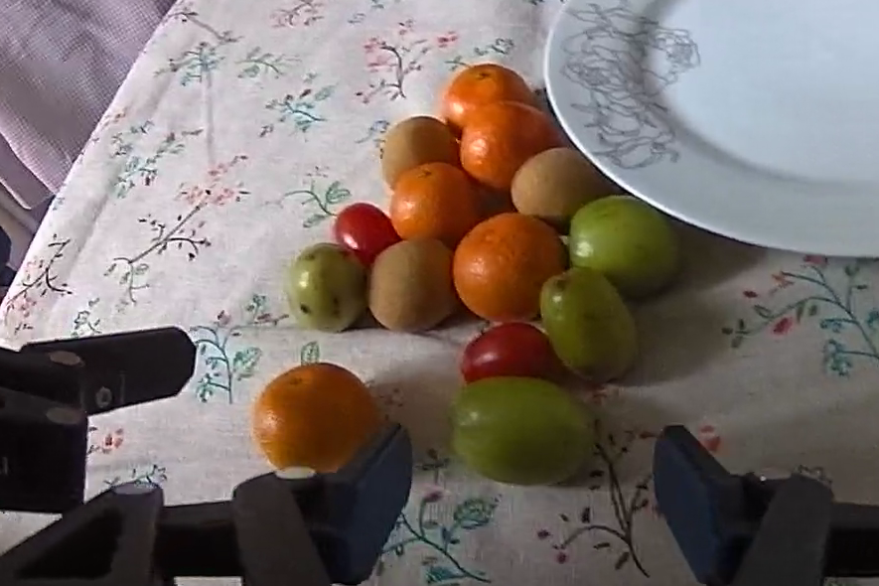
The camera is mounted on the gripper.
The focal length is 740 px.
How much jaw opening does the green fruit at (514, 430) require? ~35 millimeters
